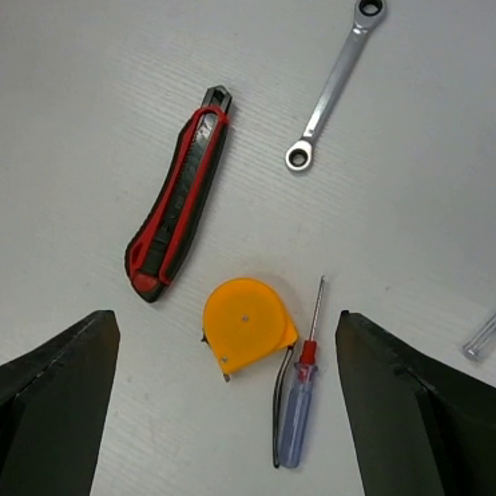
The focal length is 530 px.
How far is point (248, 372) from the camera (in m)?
0.361
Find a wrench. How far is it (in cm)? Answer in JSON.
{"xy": [369, 11], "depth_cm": 37.2}
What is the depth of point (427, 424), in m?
0.081
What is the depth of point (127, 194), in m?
0.394
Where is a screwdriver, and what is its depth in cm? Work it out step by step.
Location: (304, 368)
Opposite edges: (286, 467), (322, 275)
Span in the image = √((322 - 286)² + (467 - 275)²) = 195 px
Physical span ≈ 12.7 cm
Distance = focal length × physical span / span in the image = 530 × 12.7 / 195 = 34.5 cm
